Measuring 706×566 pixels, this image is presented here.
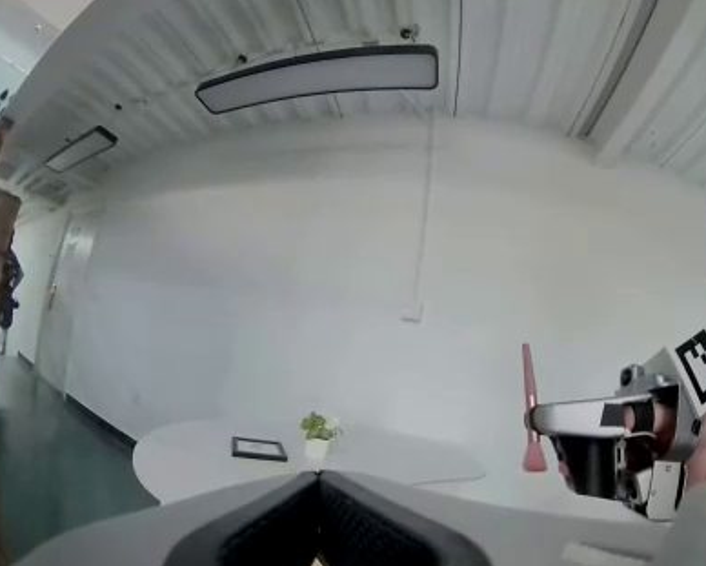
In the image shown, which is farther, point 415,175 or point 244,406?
point 415,175

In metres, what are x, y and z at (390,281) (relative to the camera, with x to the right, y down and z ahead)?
(0.192, -0.012, 1.432)

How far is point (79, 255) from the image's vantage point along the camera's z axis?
2.18 m

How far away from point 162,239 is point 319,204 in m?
1.28

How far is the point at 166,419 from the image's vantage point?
144.2cm

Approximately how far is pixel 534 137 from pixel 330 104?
1301 mm

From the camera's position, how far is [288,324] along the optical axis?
4.805 ft

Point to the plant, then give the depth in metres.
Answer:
[321,430], 0.693 metres

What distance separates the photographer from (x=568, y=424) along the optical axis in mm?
171

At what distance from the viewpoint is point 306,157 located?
1784 millimetres

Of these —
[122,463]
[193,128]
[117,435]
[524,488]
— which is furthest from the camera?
[193,128]

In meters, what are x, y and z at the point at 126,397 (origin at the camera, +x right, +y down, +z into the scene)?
(-1.728, 0.811, 1.556)

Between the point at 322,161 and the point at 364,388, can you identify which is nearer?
the point at 364,388

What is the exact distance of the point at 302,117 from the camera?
1.90 metres

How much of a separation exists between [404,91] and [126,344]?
263.2cm

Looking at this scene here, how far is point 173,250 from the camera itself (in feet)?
5.94

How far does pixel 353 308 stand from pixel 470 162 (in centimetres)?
108.7

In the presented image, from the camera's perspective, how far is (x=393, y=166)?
163.6 centimetres
